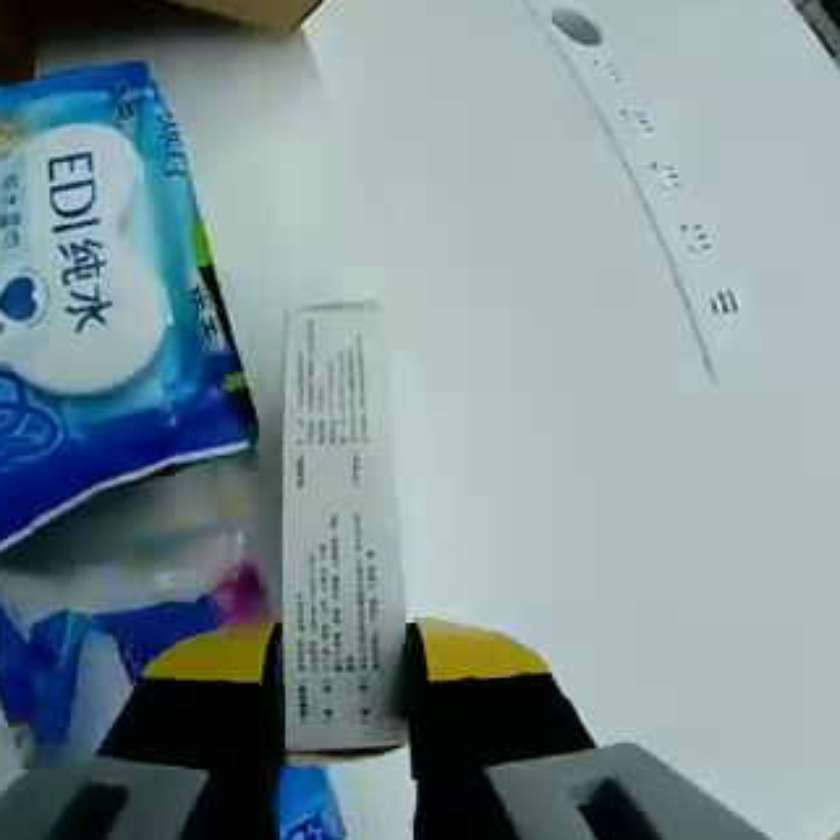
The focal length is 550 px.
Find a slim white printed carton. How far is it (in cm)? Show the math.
Pixel: (344, 511)
Edge pixels: (283, 532), (399, 532)
Size in the image = 399 - 283 = 116 px
Physical size ~ 2.7 cm
Depth = focal length * physical size / size in the image = 550 * 2.7 / 116 = 12.8 cm
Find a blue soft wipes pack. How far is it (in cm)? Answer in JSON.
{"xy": [61, 302], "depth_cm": 16.0}
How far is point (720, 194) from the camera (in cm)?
28.6
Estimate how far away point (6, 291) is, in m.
0.155
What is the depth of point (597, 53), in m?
0.296
